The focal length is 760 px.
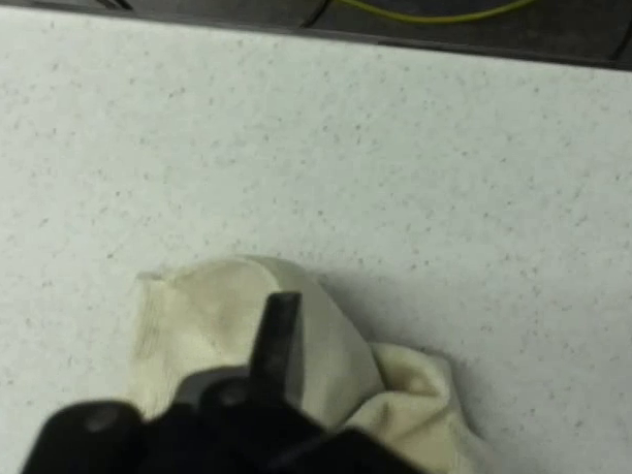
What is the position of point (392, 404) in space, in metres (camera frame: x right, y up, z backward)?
(0.034, -0.073, -0.332)

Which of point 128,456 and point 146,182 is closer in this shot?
point 128,456

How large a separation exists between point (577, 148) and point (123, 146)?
0.211 m

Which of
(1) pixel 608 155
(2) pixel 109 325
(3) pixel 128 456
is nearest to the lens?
(3) pixel 128 456

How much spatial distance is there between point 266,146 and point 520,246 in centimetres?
12.8

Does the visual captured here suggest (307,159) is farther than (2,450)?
No

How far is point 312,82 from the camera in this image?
0.346m

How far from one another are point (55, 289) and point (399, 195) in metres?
0.172

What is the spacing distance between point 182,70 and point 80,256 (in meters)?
0.102

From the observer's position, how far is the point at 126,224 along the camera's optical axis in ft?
1.194

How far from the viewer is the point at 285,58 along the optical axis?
0.345 metres

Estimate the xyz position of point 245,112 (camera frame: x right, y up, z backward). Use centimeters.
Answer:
(-3.2, 5.8, -35.0)

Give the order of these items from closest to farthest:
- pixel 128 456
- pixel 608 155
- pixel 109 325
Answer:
pixel 128 456 → pixel 608 155 → pixel 109 325

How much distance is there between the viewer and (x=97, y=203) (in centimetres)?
36.3

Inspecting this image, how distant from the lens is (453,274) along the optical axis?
358mm

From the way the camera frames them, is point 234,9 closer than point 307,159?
No

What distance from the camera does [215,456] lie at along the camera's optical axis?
4.38 inches

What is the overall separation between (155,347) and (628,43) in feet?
3.565

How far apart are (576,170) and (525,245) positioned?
0.042 m

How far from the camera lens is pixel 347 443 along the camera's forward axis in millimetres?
96

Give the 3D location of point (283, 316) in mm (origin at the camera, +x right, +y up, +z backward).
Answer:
(-6, -15, -143)

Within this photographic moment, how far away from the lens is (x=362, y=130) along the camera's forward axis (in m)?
0.348

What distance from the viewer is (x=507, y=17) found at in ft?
3.980
